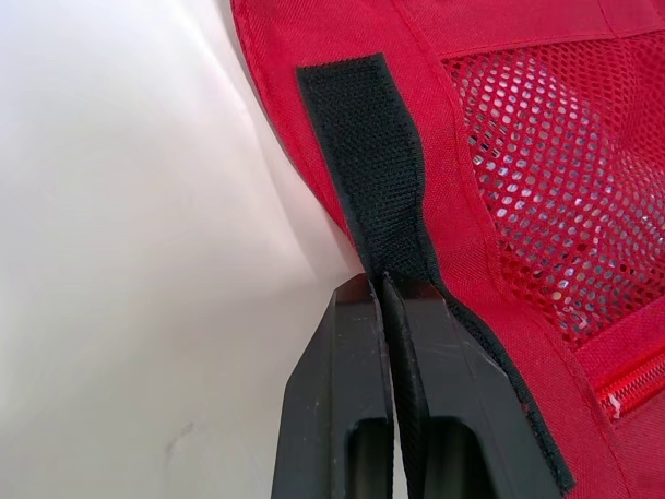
Between the point at (483, 21) and the black velcro strap at (370, 168), which is nearer the lens?
1: the point at (483, 21)
2: the black velcro strap at (370, 168)
2
Please report the distance between the lens and the point at (357, 158).
1: 10.1 centimeters
2: 4.7 centimeters
1
Is the point at (367, 142) less than 7 centimeters away from where the picture was taken?
1: Yes
2: No
2
What is the distance between the camera and the point at (403, 185)?
1: 42.6 centimeters
2: 20.8 centimeters
3: 87.2 centimeters
4: 10.2 centimeters
4
In this picture, how far from the camera is the point at (249, 248)?
1: 9.9 centimeters
2: 6.8 centimeters
1
